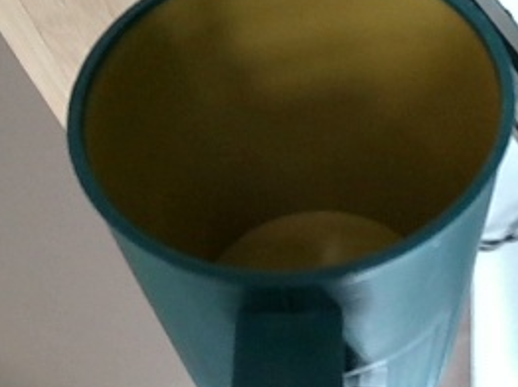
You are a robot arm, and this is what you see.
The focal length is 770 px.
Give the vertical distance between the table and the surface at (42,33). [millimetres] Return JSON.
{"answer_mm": 16}
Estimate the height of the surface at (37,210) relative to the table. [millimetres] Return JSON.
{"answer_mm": 0}
